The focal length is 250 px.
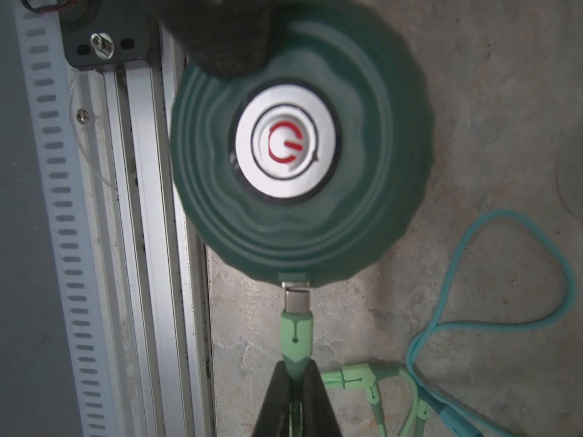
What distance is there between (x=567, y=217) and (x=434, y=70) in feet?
0.390

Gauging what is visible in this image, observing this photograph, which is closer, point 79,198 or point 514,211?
point 514,211

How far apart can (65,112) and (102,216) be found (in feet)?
0.270

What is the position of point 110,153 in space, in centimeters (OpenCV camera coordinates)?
(-14.5, -4.8, 20.2)

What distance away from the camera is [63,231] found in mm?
215

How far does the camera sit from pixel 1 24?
0.668 feet

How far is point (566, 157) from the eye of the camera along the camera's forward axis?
0.149 metres

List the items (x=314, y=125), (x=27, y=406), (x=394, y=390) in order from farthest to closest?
(x=27, y=406), (x=394, y=390), (x=314, y=125)

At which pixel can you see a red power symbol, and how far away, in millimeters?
(284, 147), 65 millimeters

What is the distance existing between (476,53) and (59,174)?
0.319 m

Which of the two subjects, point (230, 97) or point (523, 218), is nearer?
point (230, 97)

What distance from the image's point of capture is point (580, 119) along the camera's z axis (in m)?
0.146

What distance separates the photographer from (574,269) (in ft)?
0.500

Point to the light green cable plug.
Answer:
(295, 328)

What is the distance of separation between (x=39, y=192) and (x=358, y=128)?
281mm

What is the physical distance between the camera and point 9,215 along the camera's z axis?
0.224 meters

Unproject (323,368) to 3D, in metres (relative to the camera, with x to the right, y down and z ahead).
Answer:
(0.025, 0.111, 0.188)

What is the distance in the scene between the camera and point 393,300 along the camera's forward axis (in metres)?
0.174

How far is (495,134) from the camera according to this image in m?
0.154
